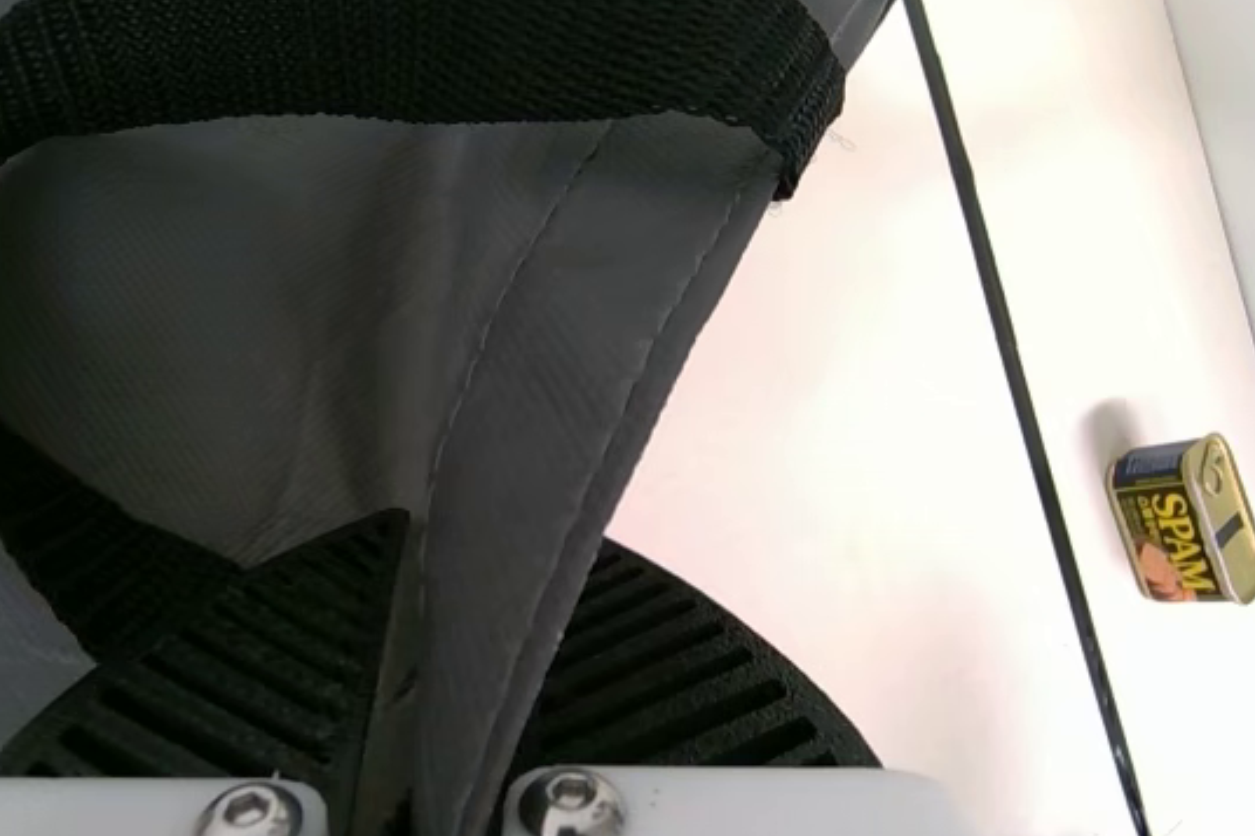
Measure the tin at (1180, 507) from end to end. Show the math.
True span ≈ 9.5 cm
Edges: (1160, 446), (1212, 601)
Apparent span = √((1212 − 1160)² + (601 − 446)²) = 163 px
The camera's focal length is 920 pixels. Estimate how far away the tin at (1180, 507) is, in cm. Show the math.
Distance = focal length × true span / apparent span = 920 × 9.5 / 163 = 53.6 cm
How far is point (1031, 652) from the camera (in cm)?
50.1
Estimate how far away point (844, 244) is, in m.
0.465
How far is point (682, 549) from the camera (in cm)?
38.9
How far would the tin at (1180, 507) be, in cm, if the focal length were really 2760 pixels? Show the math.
Distance = focal length × true span / apparent span = 2760 × 9.5 / 163 = 160.9 cm
